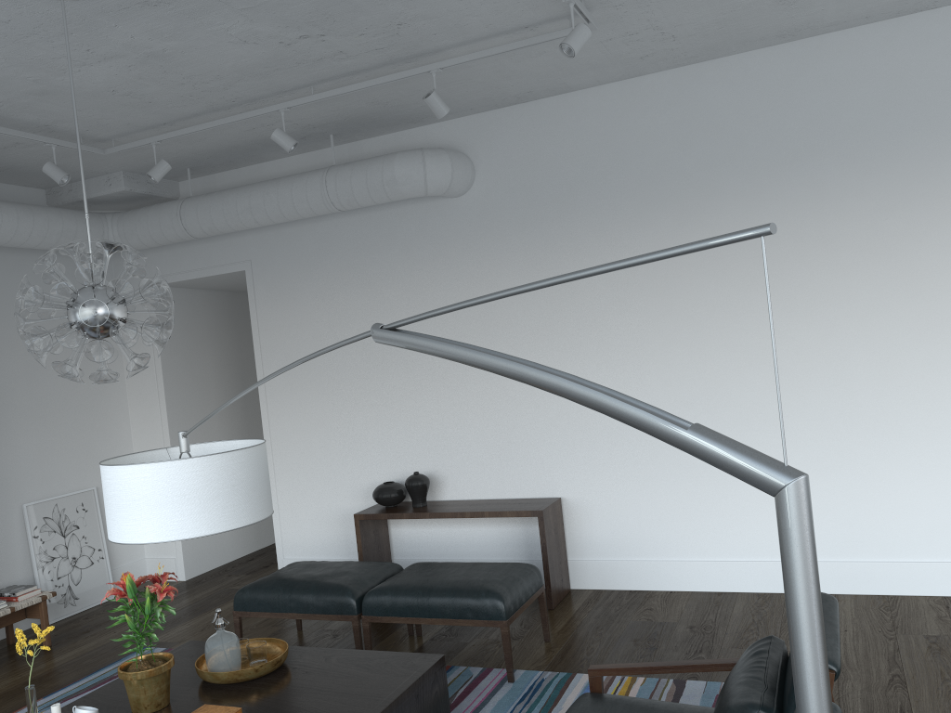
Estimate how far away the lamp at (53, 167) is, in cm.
494.0
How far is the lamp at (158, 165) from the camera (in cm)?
514.0
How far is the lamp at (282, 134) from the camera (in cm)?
475.1
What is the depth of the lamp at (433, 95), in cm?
436.0
